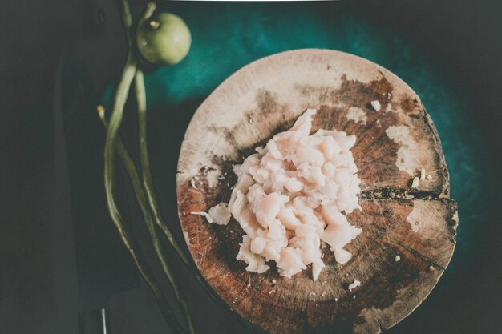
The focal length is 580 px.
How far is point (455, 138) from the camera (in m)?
0.587
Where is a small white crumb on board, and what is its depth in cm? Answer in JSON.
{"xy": [216, 214], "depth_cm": 50.9}
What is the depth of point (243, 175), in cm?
50.1
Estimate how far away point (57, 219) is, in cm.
55.1
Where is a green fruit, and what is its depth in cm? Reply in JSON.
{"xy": [163, 39], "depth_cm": 52.2}
